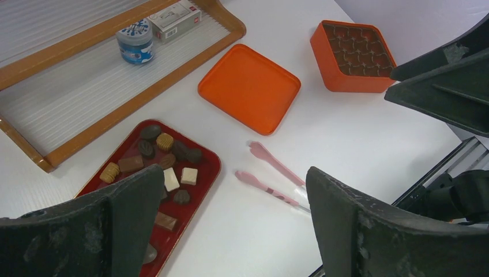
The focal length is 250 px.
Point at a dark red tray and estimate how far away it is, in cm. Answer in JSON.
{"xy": [164, 239], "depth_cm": 38.3}
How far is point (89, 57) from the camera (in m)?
0.49
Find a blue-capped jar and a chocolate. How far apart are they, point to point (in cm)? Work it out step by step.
Blue-capped jar: pixel (135, 36), depth: about 43.8 cm
Chocolate: pixel (131, 164), depth: about 40.7 cm
Offset across the image: about 22.4 cm
Depth offset = 43.8 - 40.7 = 3.1 cm
Straight-line distance = sqrt(offset across the image^2 + depth offset^2) = sqrt(22.4^2 + 3.1^2) = 22.6 cm
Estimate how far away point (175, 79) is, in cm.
50.2
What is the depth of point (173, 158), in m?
0.43
